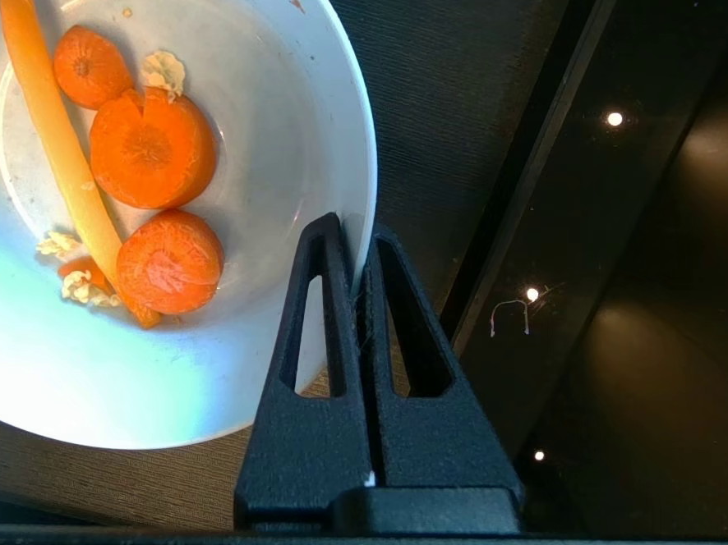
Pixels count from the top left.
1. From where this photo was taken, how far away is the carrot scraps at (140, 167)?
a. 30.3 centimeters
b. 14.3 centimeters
b. 14.3 centimeters
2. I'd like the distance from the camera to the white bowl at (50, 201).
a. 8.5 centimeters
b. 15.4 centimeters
b. 15.4 centimeters
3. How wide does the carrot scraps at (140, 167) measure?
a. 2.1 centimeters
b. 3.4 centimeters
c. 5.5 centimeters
b. 3.4 centimeters
